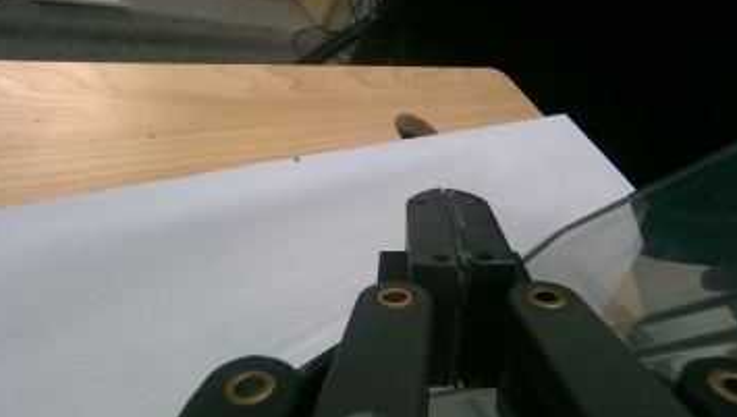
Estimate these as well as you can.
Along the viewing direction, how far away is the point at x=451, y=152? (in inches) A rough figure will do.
14 in
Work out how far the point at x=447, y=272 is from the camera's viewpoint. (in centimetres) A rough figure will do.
8 cm
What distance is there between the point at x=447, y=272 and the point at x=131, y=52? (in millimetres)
1428 mm
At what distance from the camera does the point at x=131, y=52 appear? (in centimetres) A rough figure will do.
127 cm
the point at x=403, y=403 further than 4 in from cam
No
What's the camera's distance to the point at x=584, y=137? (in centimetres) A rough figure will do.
51 cm
